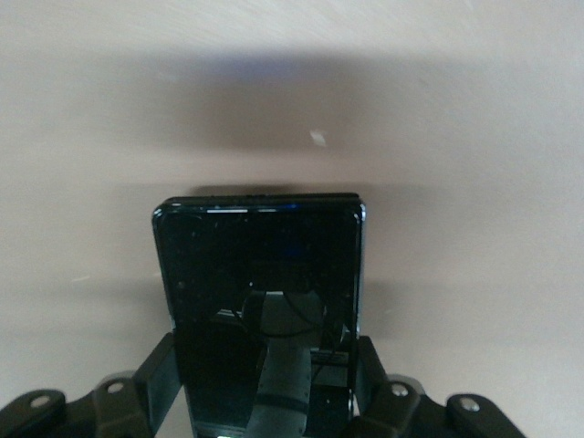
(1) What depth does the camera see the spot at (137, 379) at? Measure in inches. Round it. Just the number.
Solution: 5
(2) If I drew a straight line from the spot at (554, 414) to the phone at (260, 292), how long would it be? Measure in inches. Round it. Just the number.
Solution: 7
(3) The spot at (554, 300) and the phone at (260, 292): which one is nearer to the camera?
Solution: phone at (260, 292)
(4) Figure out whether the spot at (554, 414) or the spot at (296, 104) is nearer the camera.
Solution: spot at (296, 104)
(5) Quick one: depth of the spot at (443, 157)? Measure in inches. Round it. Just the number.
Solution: 5
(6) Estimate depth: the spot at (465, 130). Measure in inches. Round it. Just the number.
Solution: 5
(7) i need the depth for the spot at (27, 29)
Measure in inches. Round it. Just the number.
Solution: 5
